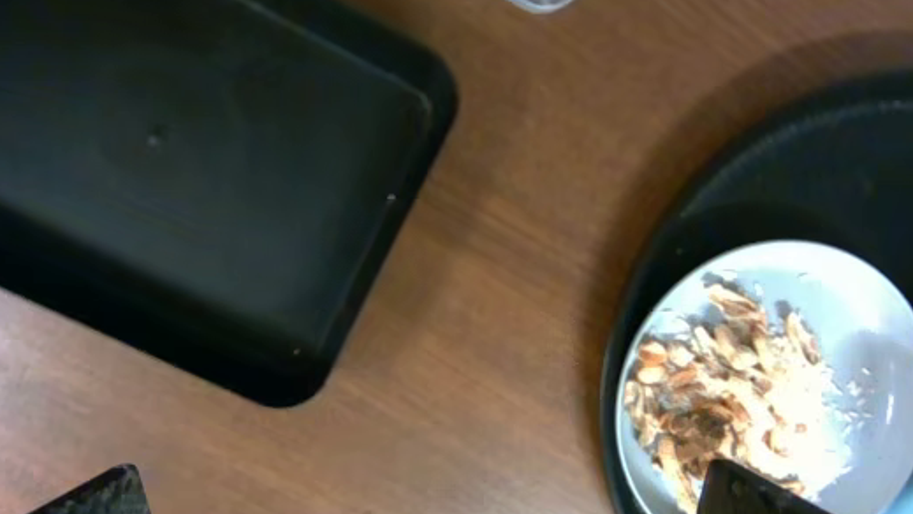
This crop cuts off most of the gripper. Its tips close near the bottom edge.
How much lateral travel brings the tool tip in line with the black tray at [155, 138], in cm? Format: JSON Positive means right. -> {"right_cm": -14.4}
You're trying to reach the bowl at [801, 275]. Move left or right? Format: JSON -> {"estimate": "right"}
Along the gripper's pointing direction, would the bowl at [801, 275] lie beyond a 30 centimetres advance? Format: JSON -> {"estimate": false}
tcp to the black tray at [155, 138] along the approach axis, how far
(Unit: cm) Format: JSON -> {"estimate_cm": 23.3}
